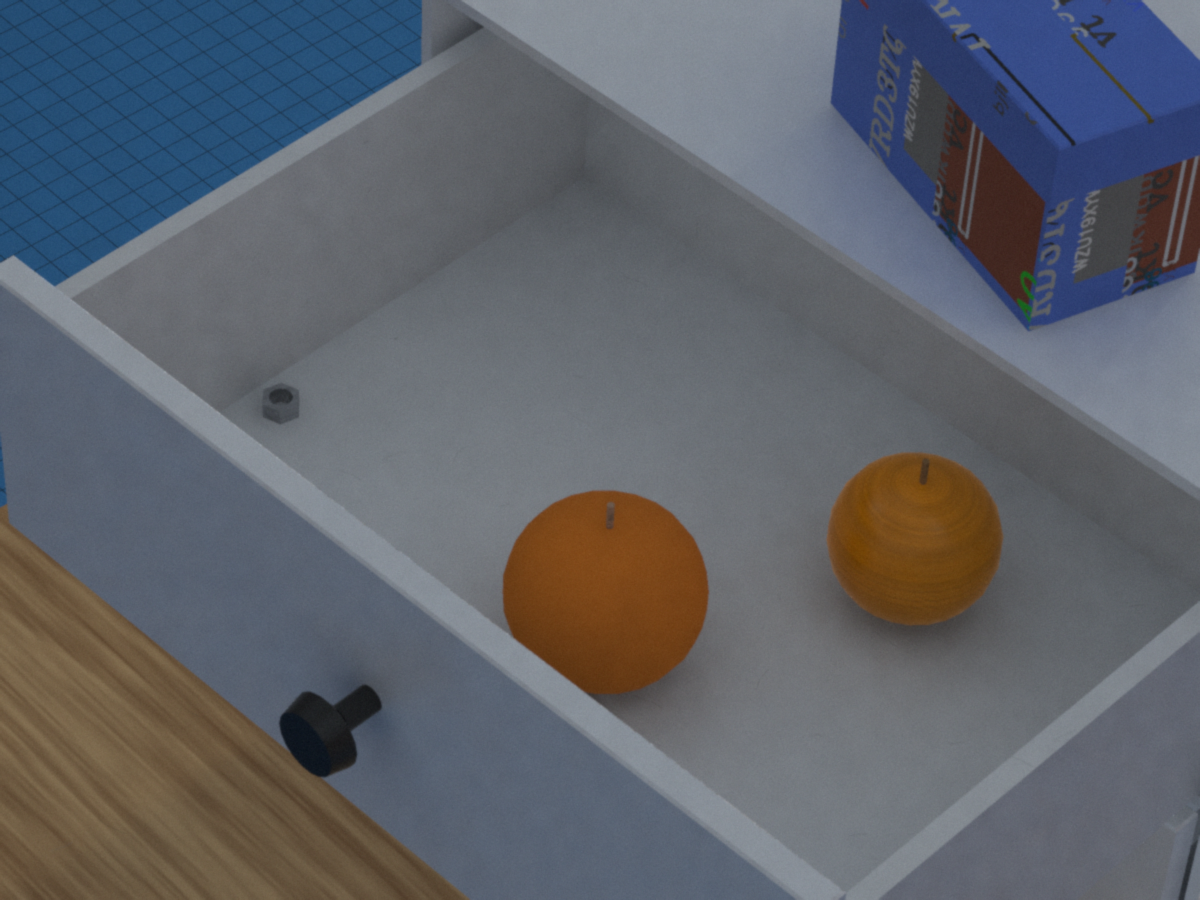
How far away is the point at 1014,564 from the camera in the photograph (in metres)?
1.345

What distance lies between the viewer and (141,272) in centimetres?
130.2

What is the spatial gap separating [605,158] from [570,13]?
121 mm

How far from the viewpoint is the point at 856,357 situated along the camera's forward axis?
55.62 inches

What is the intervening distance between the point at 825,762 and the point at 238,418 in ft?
0.837

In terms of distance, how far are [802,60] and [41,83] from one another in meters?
1.749

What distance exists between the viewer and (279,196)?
4.390ft

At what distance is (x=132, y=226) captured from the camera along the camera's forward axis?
289.3 centimetres

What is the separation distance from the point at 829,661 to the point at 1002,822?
0.162 metres

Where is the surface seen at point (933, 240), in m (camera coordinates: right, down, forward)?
(0.110, -0.069, 1.275)

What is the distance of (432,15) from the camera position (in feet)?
4.496

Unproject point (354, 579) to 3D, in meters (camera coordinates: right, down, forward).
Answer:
(-0.075, 0.040, 1.181)

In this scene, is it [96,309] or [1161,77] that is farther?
[96,309]

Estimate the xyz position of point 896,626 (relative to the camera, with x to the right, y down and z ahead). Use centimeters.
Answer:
(10.2, 6.0, 132.2)

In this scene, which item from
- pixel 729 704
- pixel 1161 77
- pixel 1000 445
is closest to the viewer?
pixel 1161 77

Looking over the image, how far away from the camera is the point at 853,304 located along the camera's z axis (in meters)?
1.398

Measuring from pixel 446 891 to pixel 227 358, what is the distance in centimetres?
30.0

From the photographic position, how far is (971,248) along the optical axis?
4.139 ft

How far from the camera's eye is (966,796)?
1146mm

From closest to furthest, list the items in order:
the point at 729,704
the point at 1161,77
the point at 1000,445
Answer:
the point at 1161,77 < the point at 729,704 < the point at 1000,445

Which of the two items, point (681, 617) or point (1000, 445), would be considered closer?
point (681, 617)

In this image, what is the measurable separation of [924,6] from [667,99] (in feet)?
0.384
